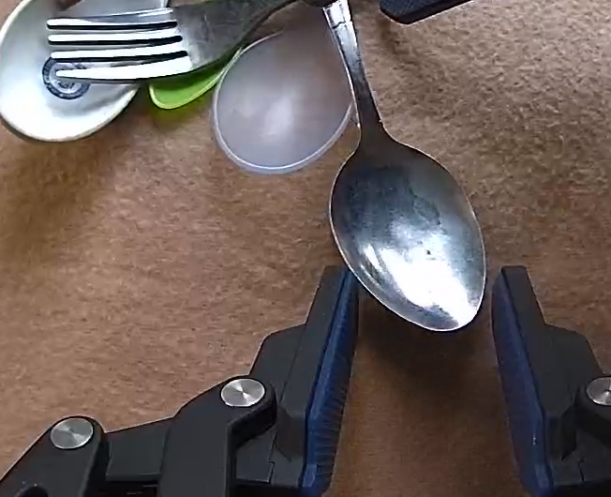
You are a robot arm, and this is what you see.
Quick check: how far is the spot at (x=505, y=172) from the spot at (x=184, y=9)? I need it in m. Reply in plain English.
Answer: It comes to 0.10 metres.
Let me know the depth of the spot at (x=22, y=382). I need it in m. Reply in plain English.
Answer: Its depth is about 0.13 metres.
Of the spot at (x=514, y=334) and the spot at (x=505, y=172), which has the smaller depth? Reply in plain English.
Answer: The nearer one is the spot at (x=514, y=334).
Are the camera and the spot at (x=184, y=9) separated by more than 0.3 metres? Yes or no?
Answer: no
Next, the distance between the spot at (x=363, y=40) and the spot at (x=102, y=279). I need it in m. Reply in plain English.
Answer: Estimated: 0.10 metres.
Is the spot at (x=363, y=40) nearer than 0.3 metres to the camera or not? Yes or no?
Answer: yes
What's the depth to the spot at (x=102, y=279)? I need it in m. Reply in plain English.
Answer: 0.14 metres or so.
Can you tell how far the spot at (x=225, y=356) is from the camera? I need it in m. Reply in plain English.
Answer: The camera is 0.13 metres from the spot at (x=225, y=356).
